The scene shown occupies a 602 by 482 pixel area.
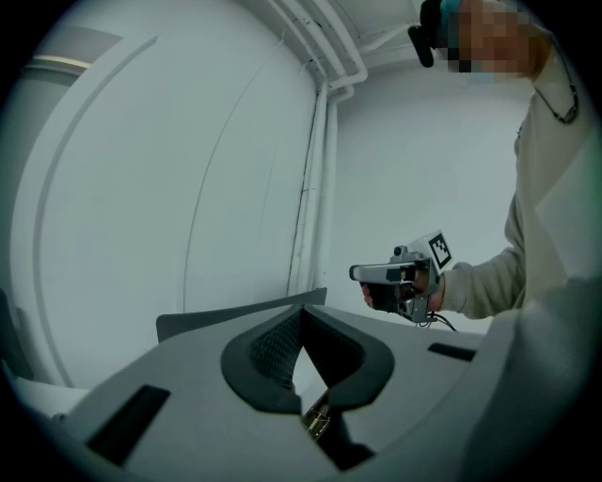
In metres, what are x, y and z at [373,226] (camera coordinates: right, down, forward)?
(0.521, -0.091, 0.954)

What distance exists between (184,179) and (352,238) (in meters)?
1.006

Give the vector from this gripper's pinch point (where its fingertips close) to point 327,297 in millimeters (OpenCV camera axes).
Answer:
(192, 386, 910)

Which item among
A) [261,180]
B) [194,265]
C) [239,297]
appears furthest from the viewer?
[261,180]

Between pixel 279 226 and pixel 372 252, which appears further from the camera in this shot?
pixel 372 252

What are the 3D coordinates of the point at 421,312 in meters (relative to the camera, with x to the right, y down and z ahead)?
(0.207, 0.126, 0.185)

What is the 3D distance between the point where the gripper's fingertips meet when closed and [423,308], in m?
0.225

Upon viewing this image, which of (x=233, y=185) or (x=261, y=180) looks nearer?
(x=233, y=185)

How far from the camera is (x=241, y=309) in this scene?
0.410 metres

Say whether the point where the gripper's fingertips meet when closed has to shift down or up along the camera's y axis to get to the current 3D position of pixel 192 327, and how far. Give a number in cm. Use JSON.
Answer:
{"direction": "down", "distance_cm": 17.8}

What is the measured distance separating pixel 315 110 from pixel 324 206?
0.808 metres

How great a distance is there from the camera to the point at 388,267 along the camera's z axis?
0.658 ft

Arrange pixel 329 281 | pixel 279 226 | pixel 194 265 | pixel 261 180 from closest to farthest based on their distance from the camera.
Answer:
pixel 194 265 < pixel 261 180 < pixel 279 226 < pixel 329 281

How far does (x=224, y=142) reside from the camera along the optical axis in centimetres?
43.0

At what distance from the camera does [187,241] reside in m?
0.372

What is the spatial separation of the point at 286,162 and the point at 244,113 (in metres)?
0.318

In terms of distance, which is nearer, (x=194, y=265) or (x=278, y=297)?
(x=194, y=265)

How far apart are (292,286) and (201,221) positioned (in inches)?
21.29

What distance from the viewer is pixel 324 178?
972mm

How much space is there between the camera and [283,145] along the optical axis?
2.232 feet

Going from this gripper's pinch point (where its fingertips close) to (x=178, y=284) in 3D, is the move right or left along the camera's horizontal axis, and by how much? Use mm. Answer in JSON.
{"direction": "left", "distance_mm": 388}

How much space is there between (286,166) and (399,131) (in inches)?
45.00

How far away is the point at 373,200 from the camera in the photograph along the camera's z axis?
0.980 meters

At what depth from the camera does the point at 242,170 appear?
1.666 ft

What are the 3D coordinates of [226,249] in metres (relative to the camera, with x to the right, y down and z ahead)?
(-0.273, 0.037, 0.481)

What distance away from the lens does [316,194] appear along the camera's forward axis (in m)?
0.775

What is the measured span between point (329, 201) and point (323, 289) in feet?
1.877
